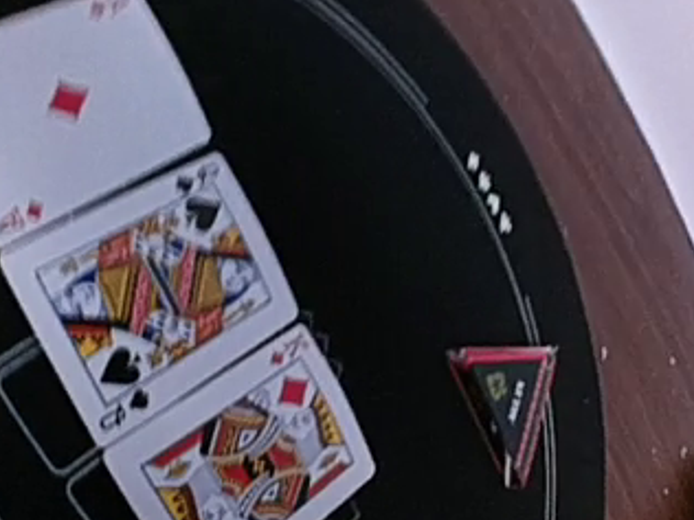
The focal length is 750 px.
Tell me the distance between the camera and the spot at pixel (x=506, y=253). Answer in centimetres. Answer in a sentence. The spot at pixel (x=506, y=253) has a depth from the camera of 33.6 cm.
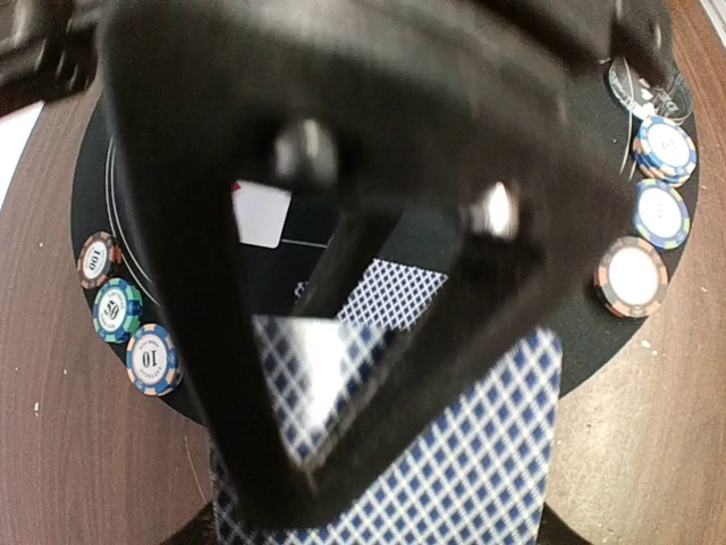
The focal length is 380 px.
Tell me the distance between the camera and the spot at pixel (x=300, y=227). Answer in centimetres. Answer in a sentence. The spot at pixel (x=300, y=227) has a depth from the camera of 19.7 cm.
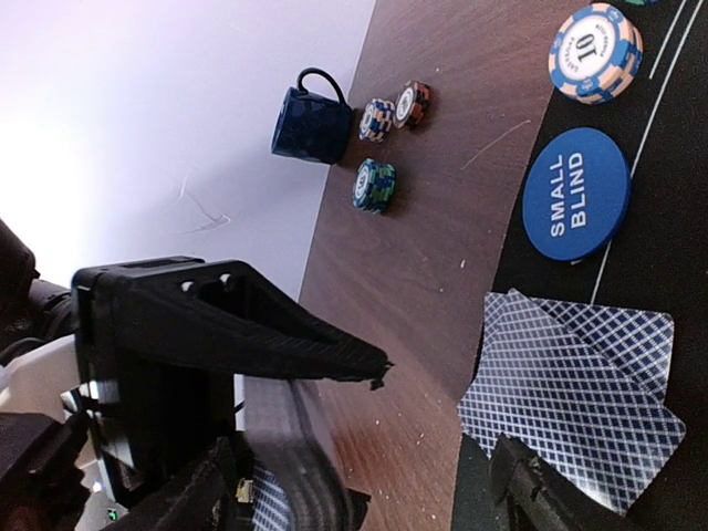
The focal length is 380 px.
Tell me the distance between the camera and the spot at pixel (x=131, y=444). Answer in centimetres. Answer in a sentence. The spot at pixel (x=131, y=444) has a depth from the camera of 9.8 cm.
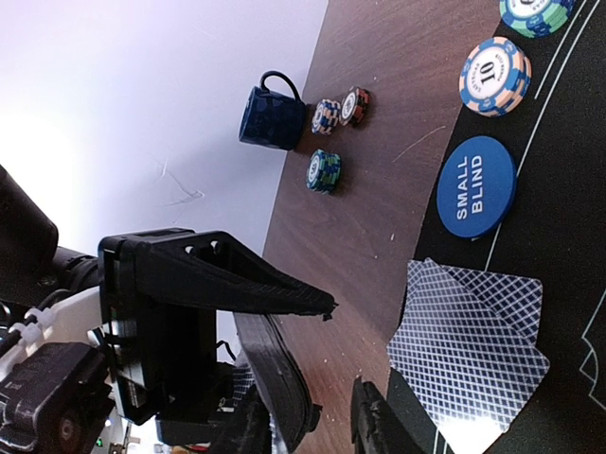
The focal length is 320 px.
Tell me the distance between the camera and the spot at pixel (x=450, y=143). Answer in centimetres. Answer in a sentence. The spot at pixel (x=450, y=143) has a depth from the camera of 15.8 cm.
